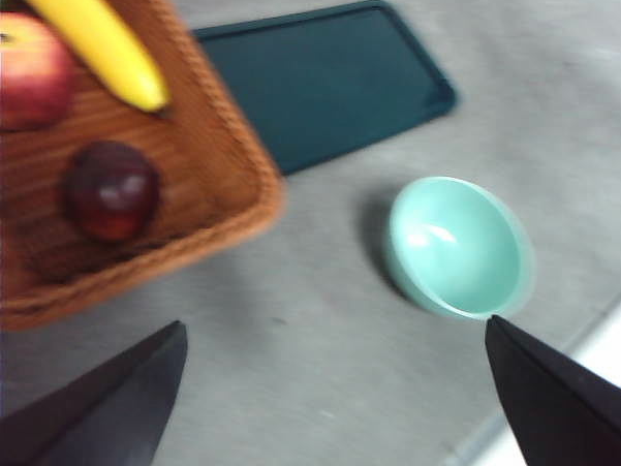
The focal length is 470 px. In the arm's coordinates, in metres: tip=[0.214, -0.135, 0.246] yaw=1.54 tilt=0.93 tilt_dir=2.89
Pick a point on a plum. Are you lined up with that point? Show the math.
Plum: pixel (113, 190)
Where the gripper would land if it went straight down: (240, 435)
Offset right in the image ≈ -0.099 m
Offset up in the image ≈ 0.124 m
Image right, in the arm's axes = (cos(yaw), sin(yaw)) = (cos(1.54), sin(1.54)) = (0.031, 1.000)
Image up, in the arm's axes = (-sin(yaw), cos(yaw)) = (-1.000, 0.031)
Move = offset right × image right + offset up × image up = -0.099 × (0.031, 1.000) + 0.124 × (-1.000, 0.031) = (-0.127, -0.095) m
New position = tip + move = (0.214, -0.135) + (-0.127, -0.095) = (0.087, -0.230) m
Length of the move = √((-0.127)² + (-0.095)²) = 0.159 m
Lined up (within 0.02 m)? 0.159 ≥ 0.02, so no
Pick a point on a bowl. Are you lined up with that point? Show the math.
Bowl: pixel (463, 247)
Where the gripper would land if it went straight down: (240, 435)
Offset right in the image ≈ 0.186 m
Offset up in the image ≈ 0.164 m
Image right, in the arm's axes = (cos(yaw), sin(yaw)) = (cos(1.54), sin(1.54)) = (0.031, 1.000)
Image up, in the arm's axes = (-sin(yaw), cos(yaw)) = (-1.000, 0.031)
Move = offset right × image right + offset up × image up = 0.186 × (0.031, 1.000) + 0.164 × (-1.000, 0.031) = (-0.158, 0.191) m
New position = tip + move = (0.214, -0.135) + (-0.158, 0.191) = (0.056, 0.056) m
Length of the move = √((-0.158)² + 0.191²) = 0.248 m
Lined up (within 0.02 m)? 0.248 ≥ 0.02, so no
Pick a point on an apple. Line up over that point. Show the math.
Apple: pixel (30, 70)
Where the gripper would land if it went straight down: (240, 435)
Offset right in the image ≈ -0.161 m
Offset up in the image ≈ 0.191 m
Image right, in the arm's axes = (cos(yaw), sin(yaw)) = (cos(1.54), sin(1.54)) = (0.031, 1.000)
Image up, in the arm's axes = (-sin(yaw), cos(yaw)) = (-1.000, 0.031)
Move = offset right × image right + offset up × image up = -0.161 × (0.031, 1.000) + 0.191 × (-1.000, 0.031) = (-0.196, -0.155) m
New position = tip + move = (0.214, -0.135) + (-0.196, -0.155) = (0.018, -0.290) m
Length of the move = √((-0.196)² + (-0.155)²) = 0.250 m
Lined up already (within 0.02 m)? 0.250 ≥ 0.02, so no
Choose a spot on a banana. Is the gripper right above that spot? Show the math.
Banana: pixel (87, 32)
Where the gripper would land if it went straight down: (240, 435)
Offset right in the image ≈ -0.145 m
Offset up in the image ≈ 0.251 m
Image right, in the arm's axes = (cos(yaw), sin(yaw)) = (cos(1.54), sin(1.54)) = (0.031, 1.000)
Image up, in the arm's axes = (-sin(yaw), cos(yaw)) = (-1.000, 0.031)
Move = offset right × image right + offset up × image up = -0.145 × (0.031, 1.000) + 0.251 × (-1.000, 0.031) = (-0.255, -0.137) m
New position = tip + move = (0.214, -0.135) + (-0.255, -0.137) = (-0.041, -0.272) m
Length of the move = √((-0.255)² + (-0.137)²) = 0.289 m
Lined up (within 0.02 m)? 0.289 ≥ 0.02, so no
